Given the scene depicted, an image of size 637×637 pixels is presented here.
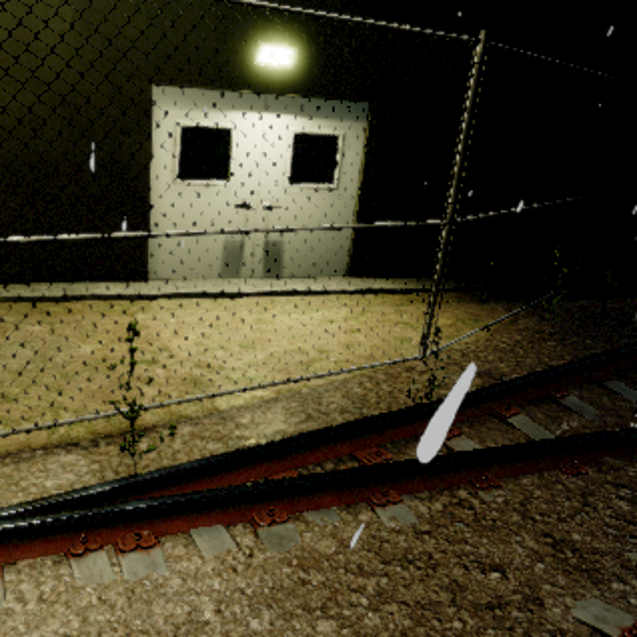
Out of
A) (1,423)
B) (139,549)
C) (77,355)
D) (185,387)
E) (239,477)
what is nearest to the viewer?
(139,549)

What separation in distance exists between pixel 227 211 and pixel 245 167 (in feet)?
2.07

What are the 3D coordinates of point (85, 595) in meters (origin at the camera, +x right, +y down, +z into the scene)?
(-1.14, 1.35, 2.96)

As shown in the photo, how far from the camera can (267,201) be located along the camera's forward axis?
8859 mm

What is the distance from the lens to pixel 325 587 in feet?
10.8

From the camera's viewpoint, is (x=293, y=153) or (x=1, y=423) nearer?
(x=1, y=423)

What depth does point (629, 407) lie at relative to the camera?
233 inches

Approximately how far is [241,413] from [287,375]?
117 centimetres

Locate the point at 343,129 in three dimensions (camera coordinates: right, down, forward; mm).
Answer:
(282, -2590, 8992)

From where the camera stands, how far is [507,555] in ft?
12.3

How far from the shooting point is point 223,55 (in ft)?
25.9

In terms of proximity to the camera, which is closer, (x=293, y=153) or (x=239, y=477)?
(x=239, y=477)

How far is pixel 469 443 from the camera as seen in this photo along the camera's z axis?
16.0 ft

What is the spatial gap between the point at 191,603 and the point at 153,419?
7.32ft

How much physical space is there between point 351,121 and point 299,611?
7217mm

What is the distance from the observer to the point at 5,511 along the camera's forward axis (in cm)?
312

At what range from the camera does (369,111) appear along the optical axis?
9011 mm

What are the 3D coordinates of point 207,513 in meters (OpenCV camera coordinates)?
(-0.65, 1.12, 3.57)

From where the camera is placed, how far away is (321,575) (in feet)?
11.1

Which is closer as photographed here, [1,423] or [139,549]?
[139,549]

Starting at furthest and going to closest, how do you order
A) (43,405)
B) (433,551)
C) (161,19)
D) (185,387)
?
(161,19) → (185,387) → (43,405) → (433,551)

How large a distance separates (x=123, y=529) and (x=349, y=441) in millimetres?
1748

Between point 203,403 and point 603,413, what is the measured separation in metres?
3.39
